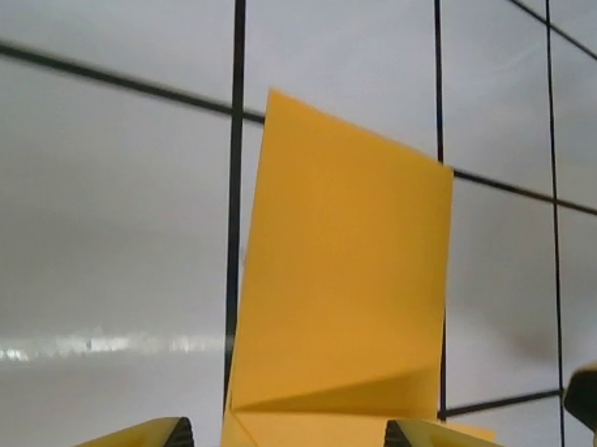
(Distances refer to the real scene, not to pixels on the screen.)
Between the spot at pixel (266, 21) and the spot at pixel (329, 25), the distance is 0.03m.
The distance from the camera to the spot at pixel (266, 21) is 0.17m.
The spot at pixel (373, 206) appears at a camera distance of 0.19m.
